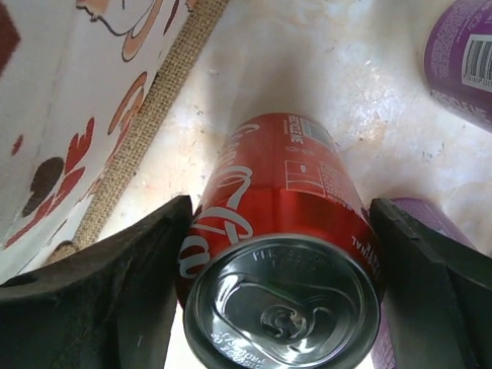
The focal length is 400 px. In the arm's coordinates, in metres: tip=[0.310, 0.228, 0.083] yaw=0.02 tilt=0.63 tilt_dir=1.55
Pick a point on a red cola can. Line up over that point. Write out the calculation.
Red cola can: at (280, 283)
Spot straight below the gripper: (283, 203)
Offset right in the image ~ -0.002 m
Offset up in the image ~ -0.003 m
Image right, in the arm's axes = (cos(yaw), sin(yaw)) = (cos(0.02), sin(0.02)) = (1.000, 0.020)
Image up, in the arm's axes = (-sin(yaw), cos(yaw)) = (-0.020, 1.000)
Move = offset right * image right + offset up * image up = -0.002 * (1.000, 0.020) + (-0.003) * (-0.020, 1.000) = (-0.002, -0.003) m
Goal = tip + move = (0.310, 0.228) + (-0.002, -0.003) = (0.308, 0.225) m
Length of the move = sqrt((-0.002)**2 + (-0.003)**2) = 0.004 m
Lined up already (within 0.02 m)? 0.004 < 0.02, so yes
